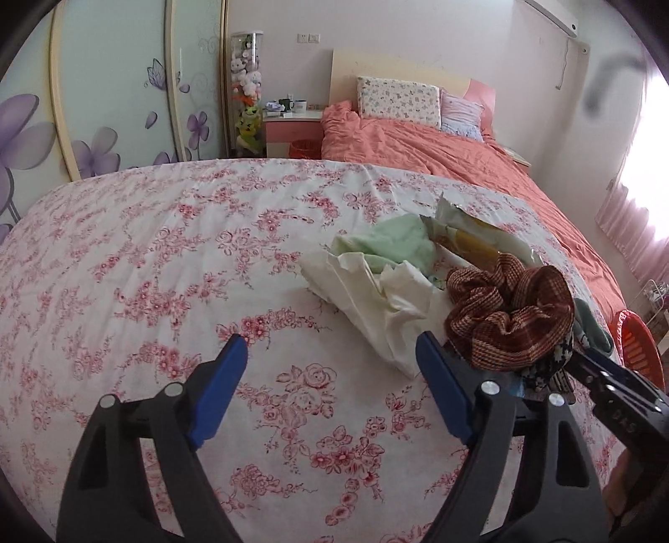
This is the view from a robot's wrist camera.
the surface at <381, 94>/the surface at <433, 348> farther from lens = the surface at <381, 94>
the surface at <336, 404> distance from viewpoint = 142 millimetres
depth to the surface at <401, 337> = 154 millimetres
